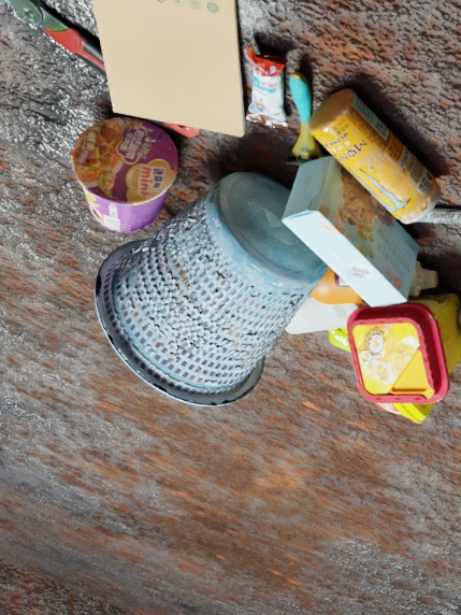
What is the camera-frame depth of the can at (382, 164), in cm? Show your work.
Edges: (323, 101), (427, 211)
Actual span across the line of sight ≈ 15.0 cm
Apparent span = √((427 − 323)² + (211 − 101)²) = 151 px
Focal length ≈ 990 px
Distance from the camera = focal length × actual span ÷ apparent span = 990 × 15.0 ÷ 151 = 98.3 cm
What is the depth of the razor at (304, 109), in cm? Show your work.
Edges: (298, 72), (307, 161)
Actual span across the line of sight ≈ 9.0 cm
Apparent span = √((307 − 298)² + (161 − 72)²) = 89 px
Distance from the camera = focal length × actual span ÷ apparent span = 990 × 9.0 ÷ 89 = 100.1 cm
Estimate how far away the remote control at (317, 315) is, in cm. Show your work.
Edges: (293, 316), (356, 308)
Actual span across the line of sight ≈ 8.0 cm
Apparent span = √((356 − 293)² + (316 − 308)²) = 64 px
Distance from the camera = focal length × actual span ÷ apparent span = 990 × 8.0 ÷ 64 = 123.8 cm
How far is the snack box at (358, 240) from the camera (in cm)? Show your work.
Edges: (295, 178), (409, 293)
Actual span across the line of sight ≈ 17.0 cm
Apparent span = √((409 − 295)² + (293 − 178)²) = 162 px
Distance from the camera = focal length × actual span ÷ apparent span = 990 × 17.0 ÷ 162 = 103.9 cm
